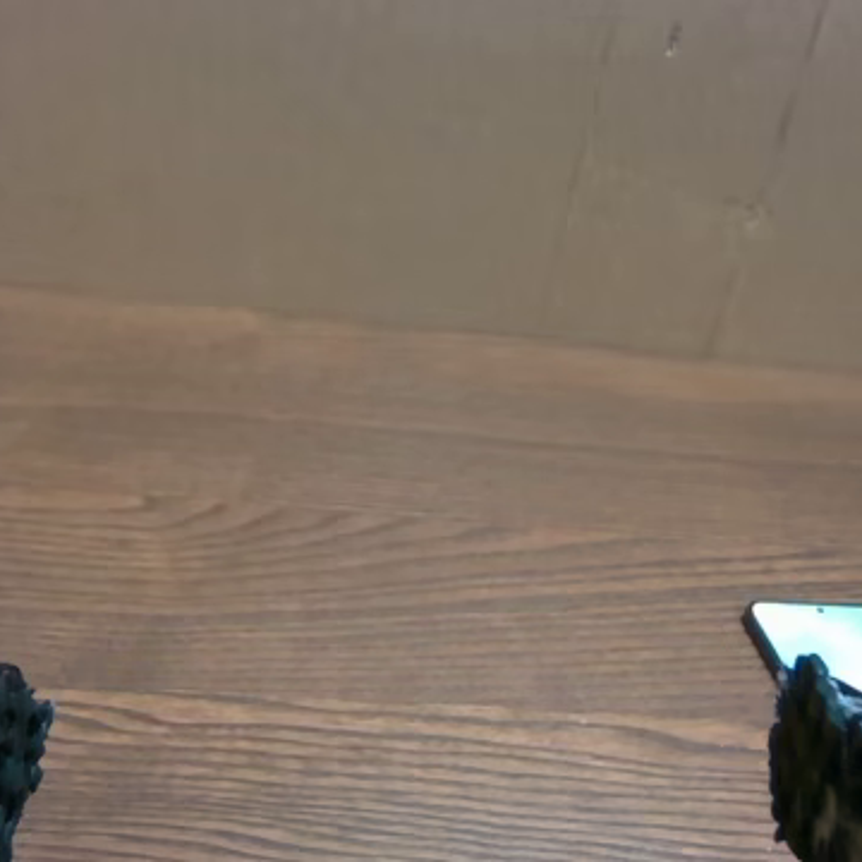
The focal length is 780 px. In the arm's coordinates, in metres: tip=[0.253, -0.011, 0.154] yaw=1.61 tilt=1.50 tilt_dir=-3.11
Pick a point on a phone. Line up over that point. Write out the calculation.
Phone: pixel (853, 635)
Spot straight below the gripper: below the picture
Gap right in the picture ≈ 0.226 m
Gap up in the picture ≈ 0.198 m
Picture right, in the arm's axes = (cos(yaw), sin(yaw)) = (cos(1.61), sin(1.61)) = (-0.039, 0.999)
Picture up, in the arm's axes = (-sin(yaw), cos(yaw)) = (-0.999, -0.039)
Move = gap right · picture right + gap up · picture up = 0.226 · (-0.039, 0.999) + 0.198 · (-0.999, -0.039) = (-0.207, 0.218) m
Target = tip + move = (0.253, -0.011) + (-0.207, 0.218) = (0.046, 0.207) m
Distance to move = √((-0.207)² + 0.218²) = 0.301 m
Lined up before moving (within 0.02 m)? 0.301 ≥ 0.02, so no
